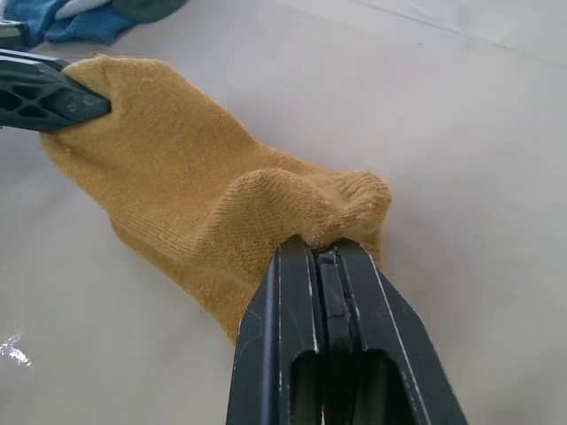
Figure out whether pixel 209,115 or pixel 257,211 is nearer the camera.
Answer: Pixel 257,211
does pixel 134,17 sit closer to the lens than pixel 346,202 does
Answer: No
how far apart pixel 209,115 and pixel 134,17
Answer in millimeters.
Answer: 223 millimeters
Camera distance of pixel 147,189? Answer in millimeters.
Answer: 146 millimeters
So how far away from us is pixel 58,26 in this picture? Answer in millimeters.
Answer: 318 millimeters
How far off is pixel 58,26 from pixel 346,202? Answer in millimeters.
Answer: 356 millimeters
Looking at this photo, what's the depth of pixel 322,249? Answer in millimeters.
Answer: 87 millimeters
